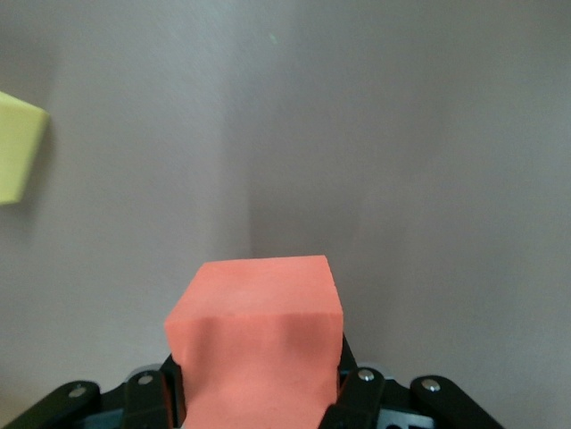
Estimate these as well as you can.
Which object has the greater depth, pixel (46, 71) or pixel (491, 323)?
pixel (491, 323)
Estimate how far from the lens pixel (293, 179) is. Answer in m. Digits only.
0.23
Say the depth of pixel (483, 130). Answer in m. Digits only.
0.24
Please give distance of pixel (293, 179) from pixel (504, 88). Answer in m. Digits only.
0.16
